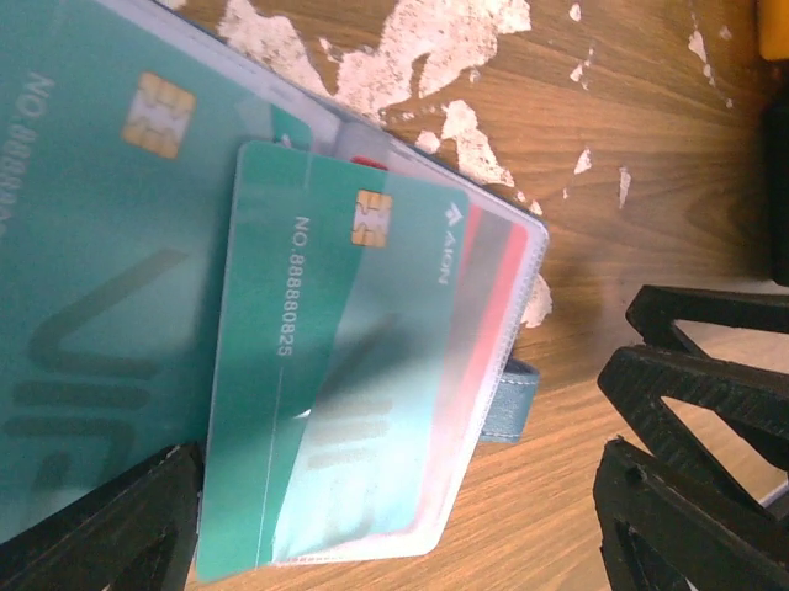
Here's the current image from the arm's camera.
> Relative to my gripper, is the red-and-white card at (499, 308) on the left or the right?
right
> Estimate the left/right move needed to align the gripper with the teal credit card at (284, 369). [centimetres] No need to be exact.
left: 2 centimetres
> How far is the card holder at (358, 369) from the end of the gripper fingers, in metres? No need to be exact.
0.02 metres
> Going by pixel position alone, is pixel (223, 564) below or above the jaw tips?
below
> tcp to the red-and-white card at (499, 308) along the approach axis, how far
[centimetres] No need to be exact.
4 centimetres
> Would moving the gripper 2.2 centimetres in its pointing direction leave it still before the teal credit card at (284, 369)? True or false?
false
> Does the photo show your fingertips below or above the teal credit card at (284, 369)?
below
